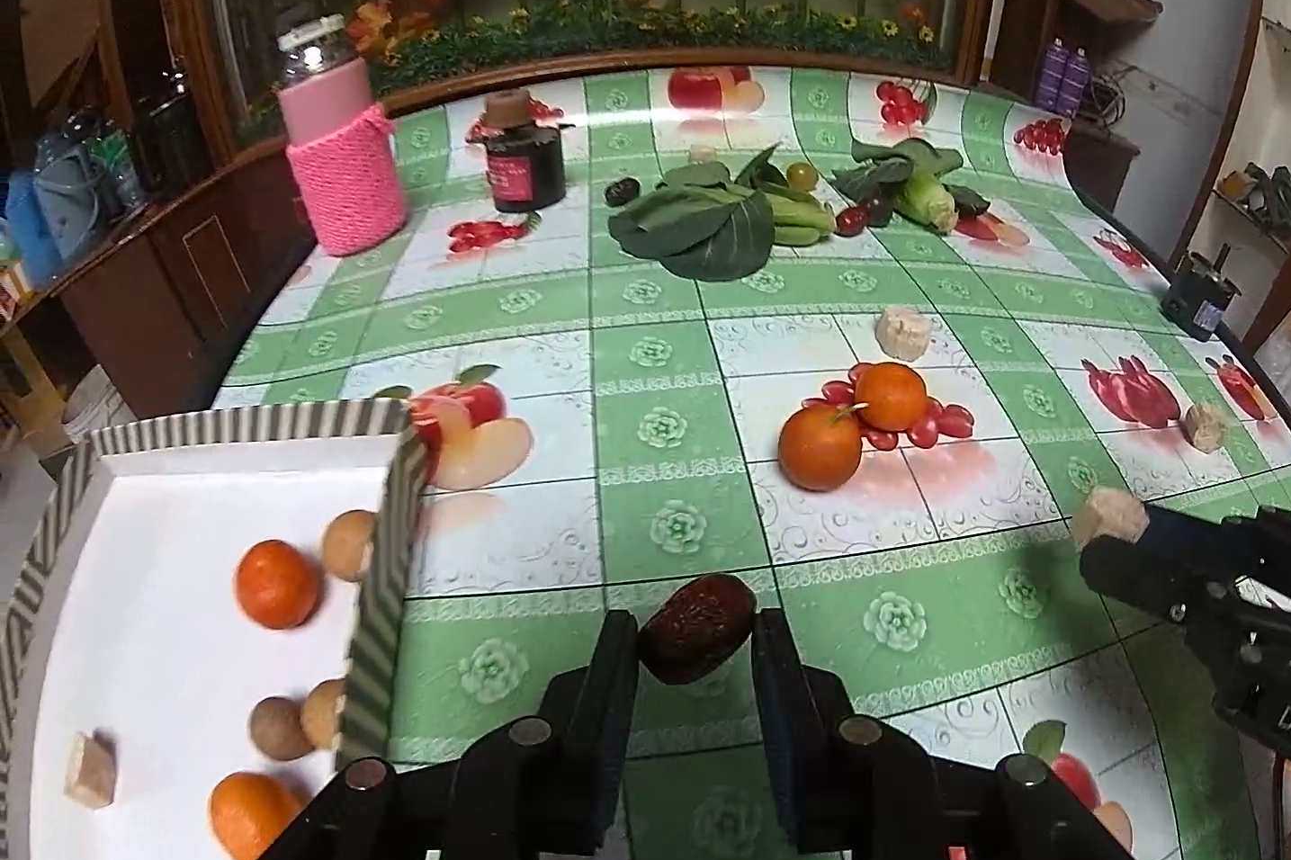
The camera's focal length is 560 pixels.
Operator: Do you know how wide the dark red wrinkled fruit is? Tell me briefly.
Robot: It's about 2 centimetres across.
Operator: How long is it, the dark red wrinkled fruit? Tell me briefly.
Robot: About 3 centimetres, I think.
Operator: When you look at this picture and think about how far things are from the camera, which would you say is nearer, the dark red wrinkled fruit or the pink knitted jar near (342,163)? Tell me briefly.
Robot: The dark red wrinkled fruit is nearer.
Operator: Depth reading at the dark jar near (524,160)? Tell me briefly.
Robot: Roughly 33 centimetres.
